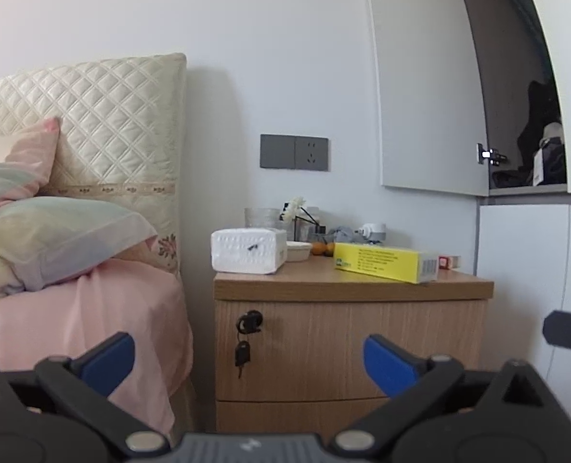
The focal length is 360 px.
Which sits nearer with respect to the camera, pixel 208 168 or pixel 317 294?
pixel 317 294

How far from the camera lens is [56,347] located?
23.2cm

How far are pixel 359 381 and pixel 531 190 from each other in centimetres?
65.1

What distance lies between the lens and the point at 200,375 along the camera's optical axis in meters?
0.821

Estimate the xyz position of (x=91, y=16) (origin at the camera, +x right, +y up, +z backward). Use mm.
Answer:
(-532, 633, -768)

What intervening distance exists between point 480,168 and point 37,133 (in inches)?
44.28

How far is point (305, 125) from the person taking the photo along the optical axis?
864 mm

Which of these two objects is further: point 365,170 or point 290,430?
point 365,170

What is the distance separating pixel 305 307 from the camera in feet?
1.407

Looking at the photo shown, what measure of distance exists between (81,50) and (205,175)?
524 millimetres

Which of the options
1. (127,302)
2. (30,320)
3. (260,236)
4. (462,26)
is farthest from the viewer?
(462,26)

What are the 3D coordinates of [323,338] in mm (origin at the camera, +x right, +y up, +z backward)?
(49, -133, -433)

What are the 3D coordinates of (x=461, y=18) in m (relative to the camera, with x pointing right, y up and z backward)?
(0.573, 0.680, -0.879)

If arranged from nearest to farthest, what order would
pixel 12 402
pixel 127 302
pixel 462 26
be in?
pixel 12 402 < pixel 127 302 < pixel 462 26

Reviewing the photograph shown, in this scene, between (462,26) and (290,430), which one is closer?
(290,430)

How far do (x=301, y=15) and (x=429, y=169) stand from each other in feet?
1.785

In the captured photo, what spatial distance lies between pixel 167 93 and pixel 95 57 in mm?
304

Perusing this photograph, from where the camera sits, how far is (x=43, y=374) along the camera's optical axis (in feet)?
0.235

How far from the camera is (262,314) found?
0.424 metres

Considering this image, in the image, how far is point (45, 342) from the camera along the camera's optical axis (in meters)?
0.229

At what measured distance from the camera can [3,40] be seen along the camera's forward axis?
2.372 feet

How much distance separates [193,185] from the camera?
32.71 inches

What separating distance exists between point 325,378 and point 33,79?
36.06 inches
